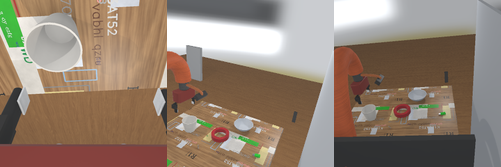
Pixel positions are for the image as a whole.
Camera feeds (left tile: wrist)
Input: In the approach direction, what's the distance between the fingertips and the cup at (54, 43)?
Output: The cup at (54, 43): 195 mm.
Input: Within 50 mm, is the end effector aimed at the cup at (54, 43)? Yes or no?
Output: No.
